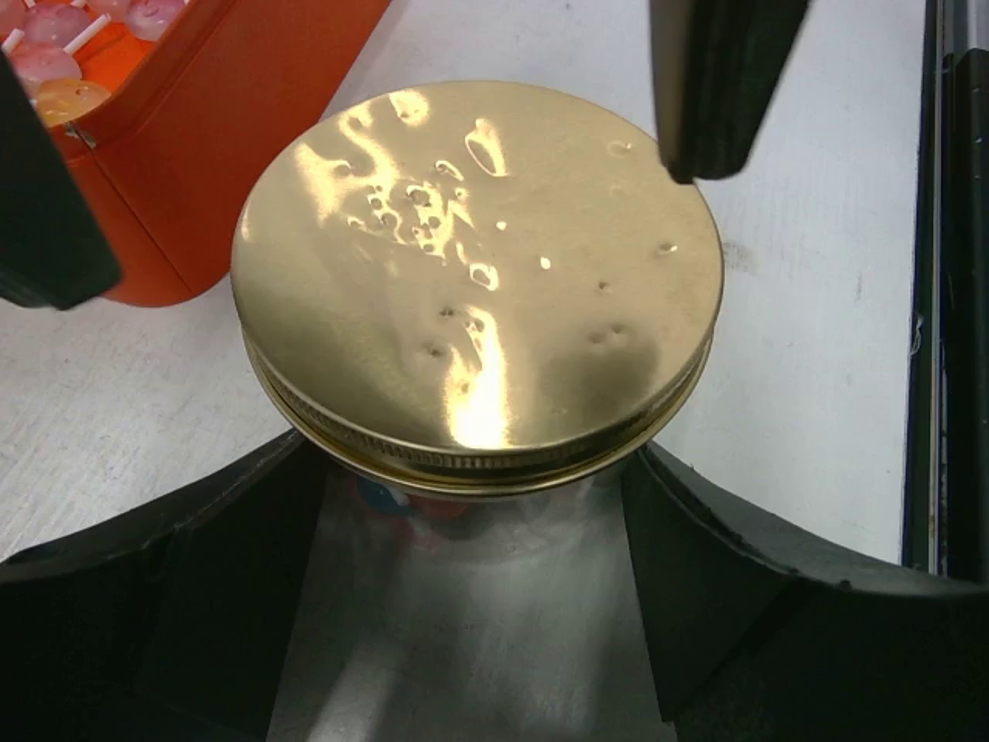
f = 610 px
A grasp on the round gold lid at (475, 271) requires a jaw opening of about 0.08 metres.
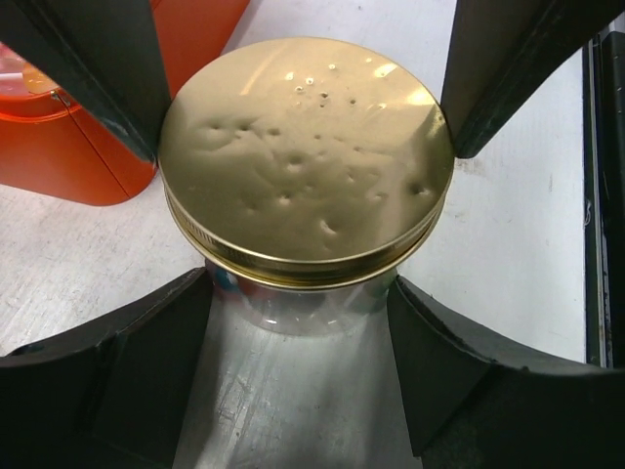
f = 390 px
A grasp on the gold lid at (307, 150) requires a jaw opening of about 0.08 metres.
